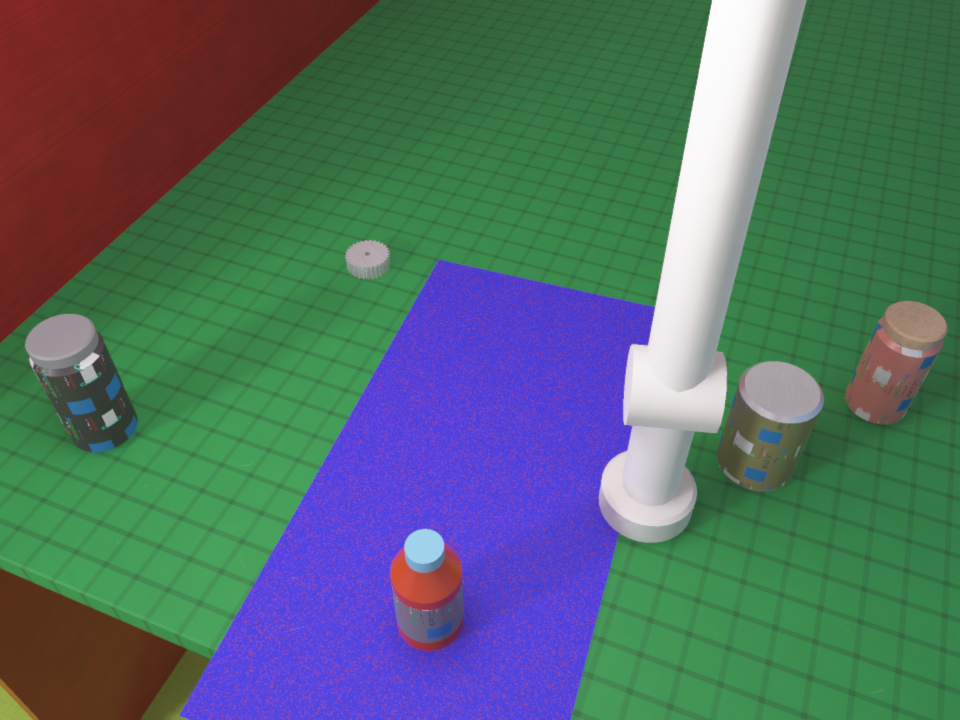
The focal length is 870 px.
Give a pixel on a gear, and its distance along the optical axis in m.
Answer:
[368, 259], 1.042 m

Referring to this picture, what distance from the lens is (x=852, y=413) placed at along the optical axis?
90.1 cm

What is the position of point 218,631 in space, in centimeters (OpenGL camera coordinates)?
(-22.1, -22.9, -73.5)

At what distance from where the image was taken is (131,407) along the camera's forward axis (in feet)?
2.85

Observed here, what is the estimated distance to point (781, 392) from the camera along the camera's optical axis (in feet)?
2.54

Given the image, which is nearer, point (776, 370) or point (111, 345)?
point (776, 370)

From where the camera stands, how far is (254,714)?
2.250 feet

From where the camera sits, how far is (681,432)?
0.70 meters

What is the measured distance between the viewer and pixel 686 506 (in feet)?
2.56

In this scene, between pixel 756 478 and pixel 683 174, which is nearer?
pixel 683 174

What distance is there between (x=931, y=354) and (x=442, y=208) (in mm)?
605

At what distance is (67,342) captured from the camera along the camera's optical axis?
0.78 m

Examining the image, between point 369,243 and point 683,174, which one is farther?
point 369,243

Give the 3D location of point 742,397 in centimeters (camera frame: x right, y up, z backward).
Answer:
(23.4, -3.3, -77.6)

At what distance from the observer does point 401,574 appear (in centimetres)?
66.8

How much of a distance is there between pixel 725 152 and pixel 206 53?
85.8 cm

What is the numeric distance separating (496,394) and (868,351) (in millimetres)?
371

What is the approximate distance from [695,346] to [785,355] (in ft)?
1.20
